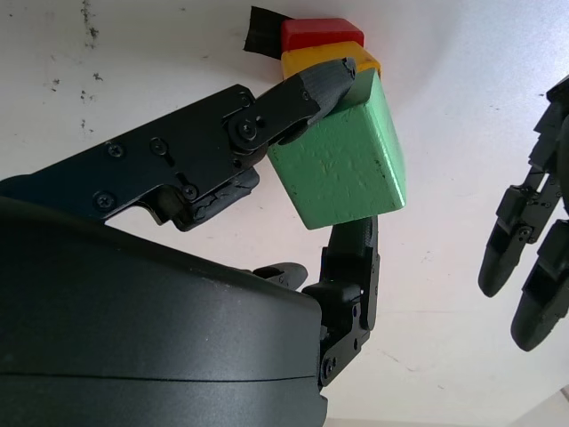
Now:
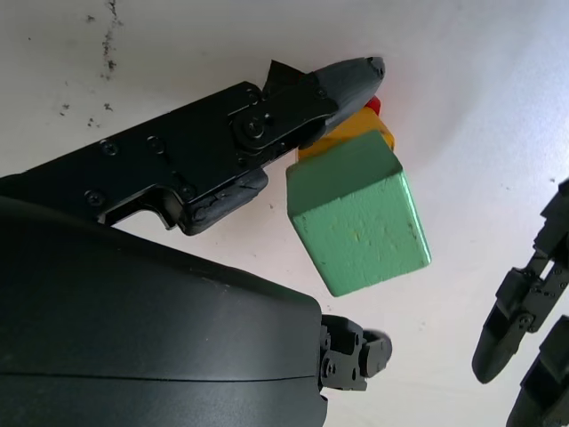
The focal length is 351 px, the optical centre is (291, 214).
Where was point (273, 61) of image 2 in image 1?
[253, 7]
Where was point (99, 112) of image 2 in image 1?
[89, 83]
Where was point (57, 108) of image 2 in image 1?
[48, 85]
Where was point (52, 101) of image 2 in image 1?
[41, 78]
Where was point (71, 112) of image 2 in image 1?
[62, 87]
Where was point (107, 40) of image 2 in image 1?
[85, 6]
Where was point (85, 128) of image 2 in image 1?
[79, 102]
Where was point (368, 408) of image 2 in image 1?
[384, 338]
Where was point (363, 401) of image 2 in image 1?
[379, 332]
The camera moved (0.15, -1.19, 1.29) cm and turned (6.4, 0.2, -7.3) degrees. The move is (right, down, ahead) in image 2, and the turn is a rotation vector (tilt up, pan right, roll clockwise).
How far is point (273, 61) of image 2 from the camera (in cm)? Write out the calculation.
Match in image 1: (253, 7)
Lens distortion: small
Corrected for the turn = (253, 7) rotated by (-6.4, -0.2, 7.3) degrees = (277, 54)
Shift in y = 54 - 61 = -7 px, too small to triangulate
Depth ≈ 24.1 cm
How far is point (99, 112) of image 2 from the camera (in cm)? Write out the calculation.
Match in image 1: (89, 83)
Lens distortion: small
Corrected for the turn = (89, 83) rotated by (-6.4, -0.2, 7.3) degrees = (110, 102)
Shift in x = 110 - 99 = 11 px
Pixels from centre = 110 - 291 = -181 px
Depth = (focal length * move right - pixels from centre * move ahead) / shift = (351 * 0.15 - (-181) * 1.29) / 11 = (52.65 - (-233.49)) / 11 = 286.14 / 11 = 26.0 cm
